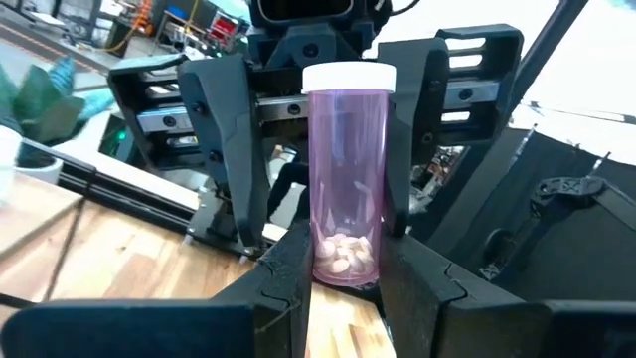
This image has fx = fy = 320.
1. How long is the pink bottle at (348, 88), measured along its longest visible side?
It's about 6.5 cm long.
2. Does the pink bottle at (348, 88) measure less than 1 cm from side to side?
no
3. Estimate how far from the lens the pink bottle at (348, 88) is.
I'd say 9.0 cm.
